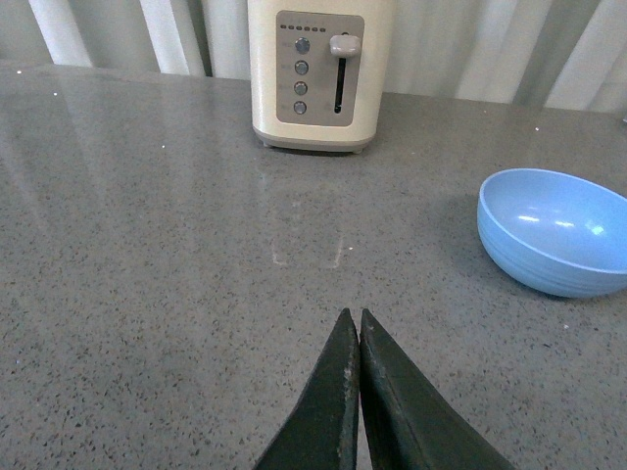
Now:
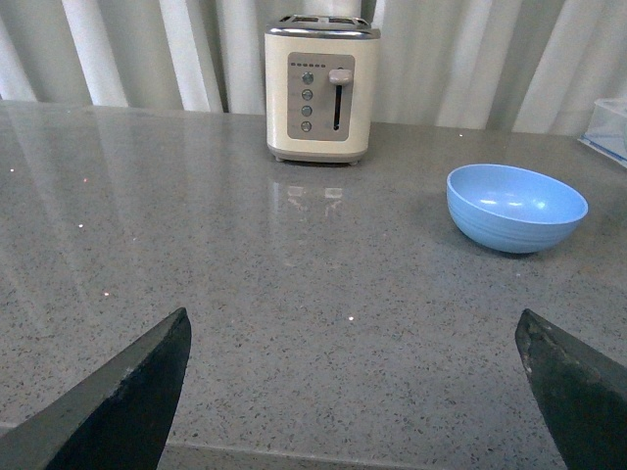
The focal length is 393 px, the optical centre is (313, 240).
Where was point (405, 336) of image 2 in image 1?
hidden
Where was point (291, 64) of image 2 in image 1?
[281, 26]
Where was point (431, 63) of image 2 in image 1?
[455, 21]
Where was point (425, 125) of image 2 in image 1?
[443, 98]
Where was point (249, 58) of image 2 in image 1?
[234, 10]
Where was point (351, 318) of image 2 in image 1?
hidden
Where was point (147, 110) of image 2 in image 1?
[115, 71]
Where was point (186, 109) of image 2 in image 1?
[161, 70]
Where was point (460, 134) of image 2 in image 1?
[485, 110]
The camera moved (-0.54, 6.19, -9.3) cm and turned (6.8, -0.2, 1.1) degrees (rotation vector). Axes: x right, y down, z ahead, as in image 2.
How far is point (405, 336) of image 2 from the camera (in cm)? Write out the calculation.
Match in image 1: hidden, so can't triangulate
Estimated depth ≈ 29.6 cm
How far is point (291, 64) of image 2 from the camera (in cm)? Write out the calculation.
Match in image 1: (281, 26)
Lens distortion: small
Corrected for the turn = (281, 26) rotated by (-6.8, 0.2, -1.1) degrees = (281, 84)
Disparity in y = 84 - 64 = 20 px
Pixels from centre = 84 - 240 = -156 px
Depth = (focal length × move down - pixels from centre × move ahead) / disparity = (393 × 6.19 - (-156) × (-9.3)) / 20 = (2432.67 - 1450.8) / 20 = 981.87 / 20 = 49.1 cm
